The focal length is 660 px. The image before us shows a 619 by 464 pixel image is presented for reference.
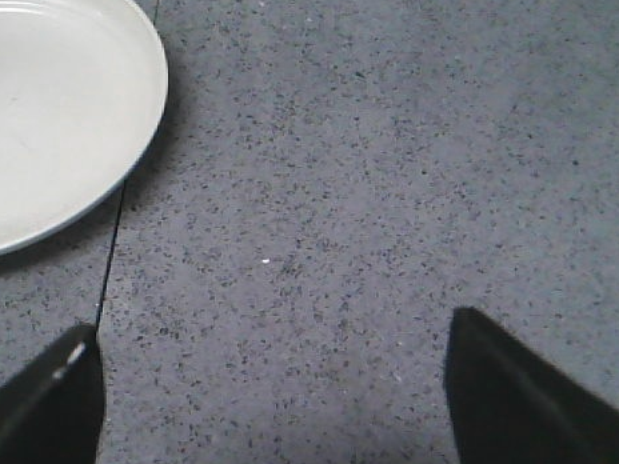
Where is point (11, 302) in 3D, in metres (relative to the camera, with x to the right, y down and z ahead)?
(-0.131, 0.031, 0.287)

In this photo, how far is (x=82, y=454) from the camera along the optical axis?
10.1cm

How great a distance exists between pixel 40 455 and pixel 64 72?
1.013 ft

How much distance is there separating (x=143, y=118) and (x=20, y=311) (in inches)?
4.30

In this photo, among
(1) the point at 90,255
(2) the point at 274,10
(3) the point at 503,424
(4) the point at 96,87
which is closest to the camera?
(3) the point at 503,424

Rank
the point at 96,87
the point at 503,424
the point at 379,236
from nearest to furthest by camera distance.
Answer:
the point at 503,424 < the point at 379,236 < the point at 96,87

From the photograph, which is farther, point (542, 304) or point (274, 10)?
point (274, 10)

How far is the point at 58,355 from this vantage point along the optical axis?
0.323 ft

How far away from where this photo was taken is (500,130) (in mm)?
366

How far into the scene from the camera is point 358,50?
387mm

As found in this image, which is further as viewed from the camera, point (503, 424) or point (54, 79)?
point (54, 79)

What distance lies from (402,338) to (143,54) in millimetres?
198

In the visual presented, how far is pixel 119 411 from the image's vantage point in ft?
0.88

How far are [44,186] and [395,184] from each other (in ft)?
0.58

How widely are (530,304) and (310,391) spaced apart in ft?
0.36

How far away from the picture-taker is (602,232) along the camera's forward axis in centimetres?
33.8

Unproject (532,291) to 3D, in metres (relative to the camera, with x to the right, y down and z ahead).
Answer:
(0.103, 0.027, 0.317)

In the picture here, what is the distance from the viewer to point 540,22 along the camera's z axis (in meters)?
0.41

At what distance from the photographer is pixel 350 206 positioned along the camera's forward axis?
0.33 m

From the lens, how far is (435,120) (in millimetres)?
364

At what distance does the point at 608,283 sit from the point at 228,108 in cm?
20.8

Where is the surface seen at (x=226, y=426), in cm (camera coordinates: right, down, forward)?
(-3.4, 7.8, 27.0)

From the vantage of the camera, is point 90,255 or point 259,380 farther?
point 90,255
